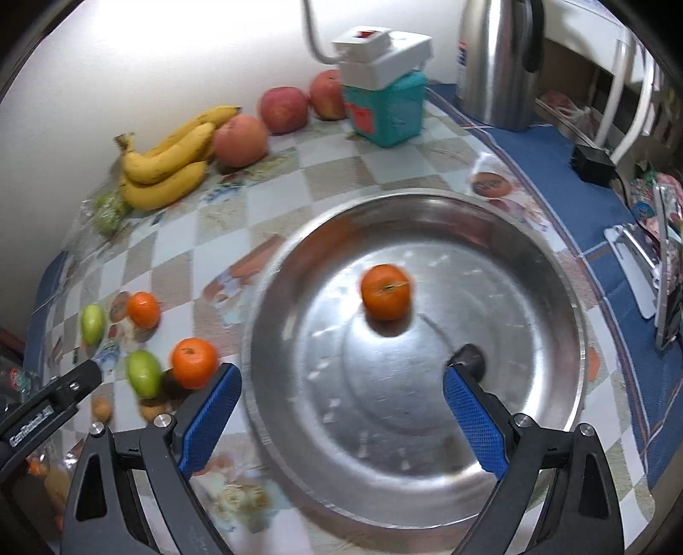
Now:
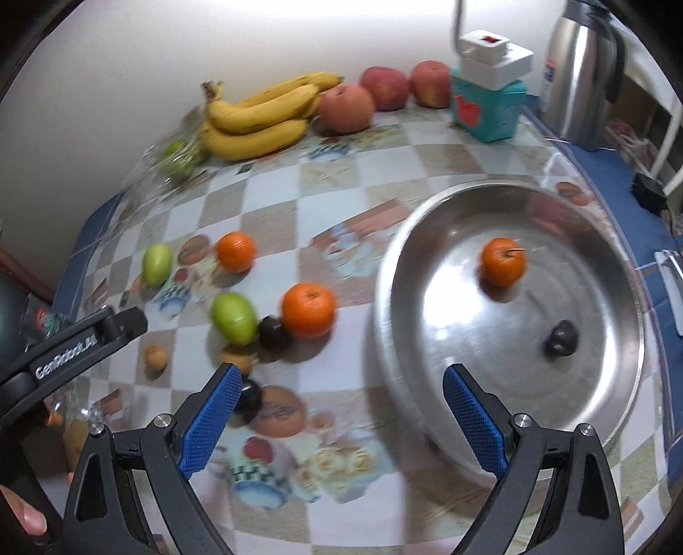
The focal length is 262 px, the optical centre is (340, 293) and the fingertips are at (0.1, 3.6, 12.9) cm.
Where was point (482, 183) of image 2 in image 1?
[363, 200]
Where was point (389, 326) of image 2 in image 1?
[251, 383]
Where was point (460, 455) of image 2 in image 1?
[332, 502]
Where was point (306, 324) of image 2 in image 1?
[187, 379]
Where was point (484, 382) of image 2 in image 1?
[369, 422]
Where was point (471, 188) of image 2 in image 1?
[343, 212]
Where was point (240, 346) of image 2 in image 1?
[149, 399]
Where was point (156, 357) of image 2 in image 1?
[102, 410]
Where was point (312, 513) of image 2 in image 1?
[233, 541]
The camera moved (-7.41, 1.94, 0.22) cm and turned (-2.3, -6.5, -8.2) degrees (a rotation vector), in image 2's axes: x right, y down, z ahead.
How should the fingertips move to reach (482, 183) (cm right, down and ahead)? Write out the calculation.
In image 1: (363, 200)
Lens distortion: too large to triangulate
Depth by eye ≈ 18.1 cm
Right of the camera ≈ 11.8 cm
Down from the camera ≈ -9.1 cm
Offset = (right, down, depth) − fingertips = (11.8, -9.1, 18.1) − (0.1, 3.6, 12.9) = (11.7, -12.7, 5.2) cm
Would the fingertips close on that exact spot? no
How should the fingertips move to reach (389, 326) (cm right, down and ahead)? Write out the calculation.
In image 1: (251, 383)
Lens distortion: too large to triangulate
Depth by eye ≈ 15.4 cm
Right of the camera = (x − centre x) × depth / focal length = (389 − 340) × 15.4 / 262 = 2.9 cm
Down from the camera = (y − centre y) × depth / focal length = (326 − 293) × 15.4 / 262 = 1.9 cm
Offset = (right, down, depth) − fingertips = (2.9, 1.9, 15.4) − (0.1, 3.6, 12.9) = (2.8, -1.7, 2.5) cm
Would the fingertips close on that exact spot? no
